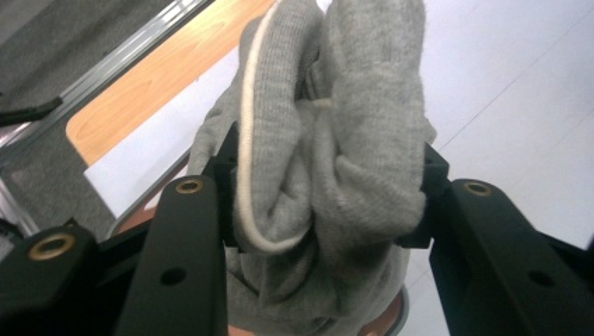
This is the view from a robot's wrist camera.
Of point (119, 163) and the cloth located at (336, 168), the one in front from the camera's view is the cloth located at (336, 168).
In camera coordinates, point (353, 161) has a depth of 7.6 cm.
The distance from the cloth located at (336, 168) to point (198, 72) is 43.3 cm.
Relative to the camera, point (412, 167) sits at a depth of 7.4 cm.
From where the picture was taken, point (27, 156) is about 123.9 cm away.
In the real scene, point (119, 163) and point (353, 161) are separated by 43.4 cm, point to point.
